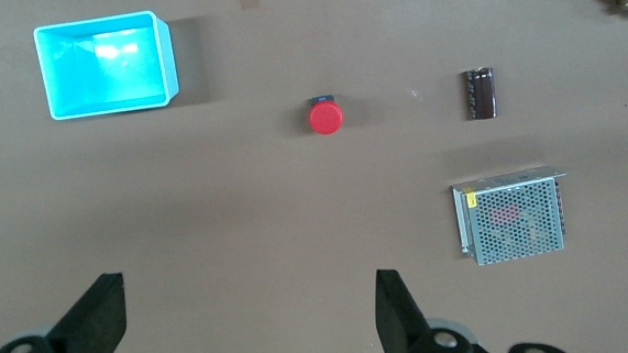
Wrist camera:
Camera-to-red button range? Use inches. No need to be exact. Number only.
19

